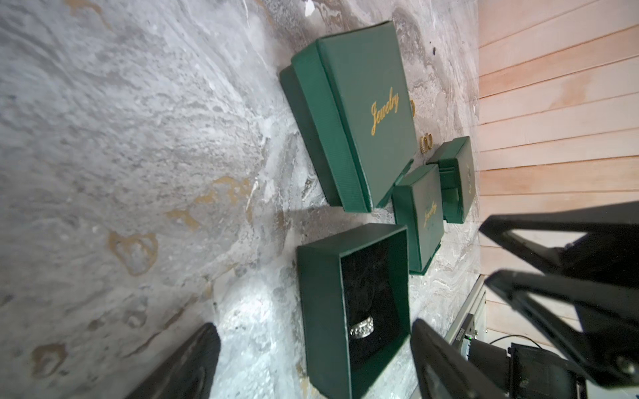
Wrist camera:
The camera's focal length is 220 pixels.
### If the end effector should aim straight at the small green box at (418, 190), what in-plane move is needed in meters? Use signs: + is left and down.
(-0.099, -0.004)

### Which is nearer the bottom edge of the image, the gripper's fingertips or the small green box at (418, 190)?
the gripper's fingertips

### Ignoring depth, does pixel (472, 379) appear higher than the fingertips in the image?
no

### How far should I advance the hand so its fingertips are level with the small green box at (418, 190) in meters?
0.131

